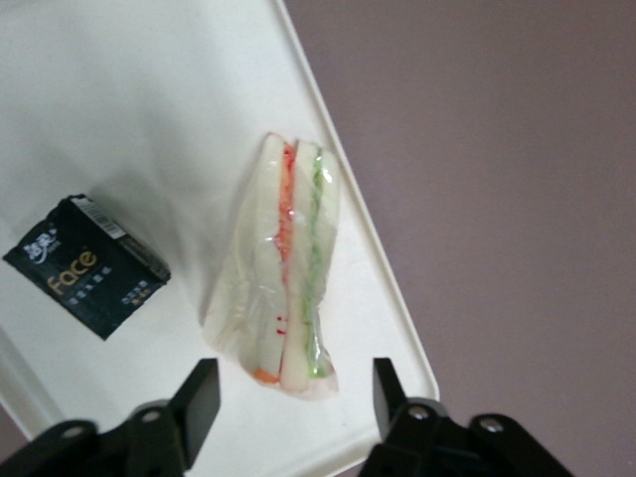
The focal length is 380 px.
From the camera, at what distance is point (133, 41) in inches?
8.91

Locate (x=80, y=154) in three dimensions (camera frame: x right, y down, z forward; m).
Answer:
(-0.148, -0.052, 0.233)

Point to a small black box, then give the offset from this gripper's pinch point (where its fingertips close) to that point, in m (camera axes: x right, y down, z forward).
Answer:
(87, 262), offset (-0.125, -0.040, 0.063)

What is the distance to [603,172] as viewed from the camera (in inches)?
11.58

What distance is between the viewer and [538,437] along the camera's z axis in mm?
334

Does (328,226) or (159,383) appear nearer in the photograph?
(328,226)

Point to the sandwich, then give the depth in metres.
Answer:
(289, 288), 0.207 metres

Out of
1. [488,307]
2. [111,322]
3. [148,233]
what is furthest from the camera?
[488,307]

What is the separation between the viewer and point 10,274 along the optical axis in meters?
0.24

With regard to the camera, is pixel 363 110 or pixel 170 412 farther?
pixel 363 110

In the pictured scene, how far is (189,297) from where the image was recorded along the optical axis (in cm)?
26.1

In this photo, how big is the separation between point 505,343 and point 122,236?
11.61 inches

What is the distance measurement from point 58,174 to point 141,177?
0.05m

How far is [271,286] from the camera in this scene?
208mm

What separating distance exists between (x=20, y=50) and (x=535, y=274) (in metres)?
0.38

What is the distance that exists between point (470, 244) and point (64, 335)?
292 millimetres

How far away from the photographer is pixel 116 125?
9.19 inches

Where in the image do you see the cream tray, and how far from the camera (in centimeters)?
(150, 110), 23.5 centimeters

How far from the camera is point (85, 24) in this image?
22.1cm

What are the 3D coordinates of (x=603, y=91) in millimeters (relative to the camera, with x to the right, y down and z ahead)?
(208, -109, 281)
